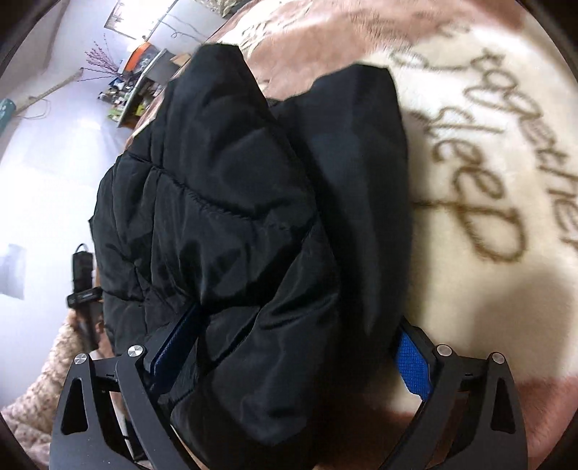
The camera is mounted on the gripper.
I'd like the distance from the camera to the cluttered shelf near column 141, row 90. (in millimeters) 1322 millimeters.
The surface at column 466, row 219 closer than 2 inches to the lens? Nope.
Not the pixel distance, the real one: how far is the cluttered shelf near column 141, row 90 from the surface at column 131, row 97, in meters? 0.167 meters.
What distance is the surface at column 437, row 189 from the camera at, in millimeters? 73 millimeters.
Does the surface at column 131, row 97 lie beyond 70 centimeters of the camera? Yep.
